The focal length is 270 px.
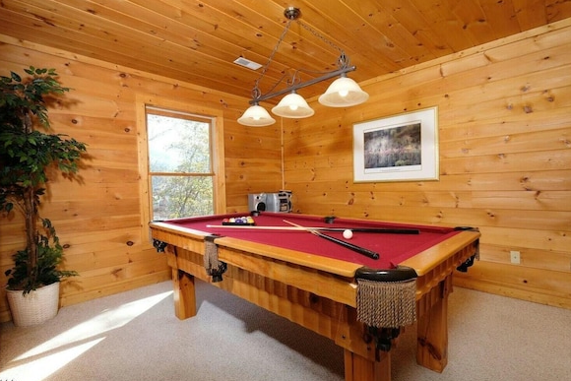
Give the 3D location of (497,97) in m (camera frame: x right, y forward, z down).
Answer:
(1.96, 2.44, -0.85)

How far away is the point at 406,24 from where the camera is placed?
7.14ft

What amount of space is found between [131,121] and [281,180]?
88.1 inches

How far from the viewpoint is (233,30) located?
2241mm

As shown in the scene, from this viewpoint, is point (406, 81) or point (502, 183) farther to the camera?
point (406, 81)

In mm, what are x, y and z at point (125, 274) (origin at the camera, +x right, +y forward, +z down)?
(-1700, 2863, 893)

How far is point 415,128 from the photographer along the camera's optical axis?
2.92 m

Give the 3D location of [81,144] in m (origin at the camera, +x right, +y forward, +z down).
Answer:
(-1.82, 2.43, -0.41)

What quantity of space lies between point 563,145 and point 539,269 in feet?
3.49

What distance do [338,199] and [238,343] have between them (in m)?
2.29

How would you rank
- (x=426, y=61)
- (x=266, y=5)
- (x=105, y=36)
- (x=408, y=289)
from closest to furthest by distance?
(x=408, y=289) < (x=266, y=5) < (x=105, y=36) < (x=426, y=61)

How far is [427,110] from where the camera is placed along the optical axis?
2841mm

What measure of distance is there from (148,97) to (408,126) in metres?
2.94

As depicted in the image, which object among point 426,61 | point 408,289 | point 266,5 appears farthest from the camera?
point 426,61

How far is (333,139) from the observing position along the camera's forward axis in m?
3.71

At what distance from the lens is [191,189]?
3.49m

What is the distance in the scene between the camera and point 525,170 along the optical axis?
2.30 m

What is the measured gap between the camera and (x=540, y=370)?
4.80 feet

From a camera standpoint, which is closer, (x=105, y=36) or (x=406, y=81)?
(x=105, y=36)

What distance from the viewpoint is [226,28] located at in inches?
87.1

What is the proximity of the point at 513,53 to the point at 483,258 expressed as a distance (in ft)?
6.19

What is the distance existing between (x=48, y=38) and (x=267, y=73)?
1974 millimetres
